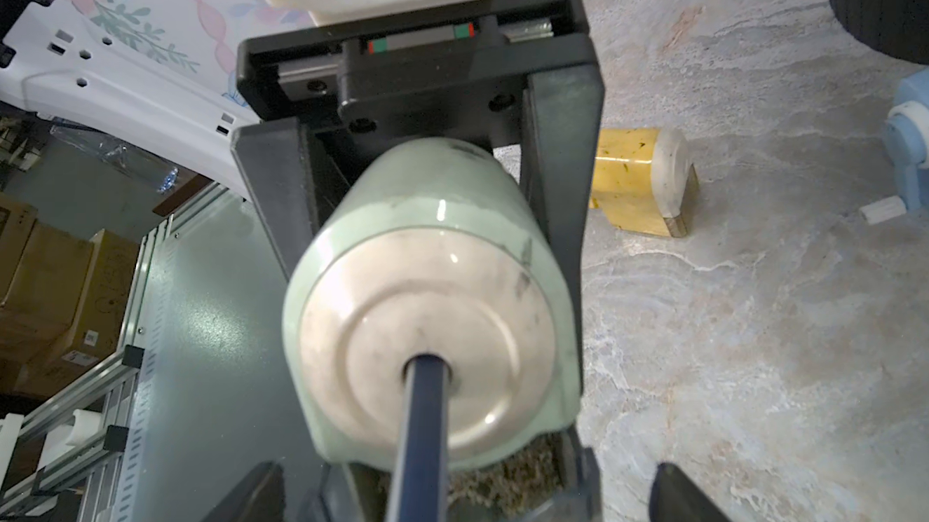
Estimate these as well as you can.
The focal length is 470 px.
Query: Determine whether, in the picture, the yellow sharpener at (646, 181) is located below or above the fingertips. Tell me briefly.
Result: In the picture, the yellow sharpener at (646, 181) is above the fingertips.
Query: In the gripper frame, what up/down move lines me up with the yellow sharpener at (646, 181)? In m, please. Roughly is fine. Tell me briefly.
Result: It's 0.03 m down.
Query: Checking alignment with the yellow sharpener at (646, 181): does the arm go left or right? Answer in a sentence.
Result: To grasp the yellow sharpener at (646, 181), the jaws have to slide right.
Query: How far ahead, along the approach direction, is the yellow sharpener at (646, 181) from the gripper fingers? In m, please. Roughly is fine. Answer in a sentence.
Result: The forward offset of the yellow sharpener at (646, 181) from the gripper's fingertips along the gripper's axis is 0.23 m.
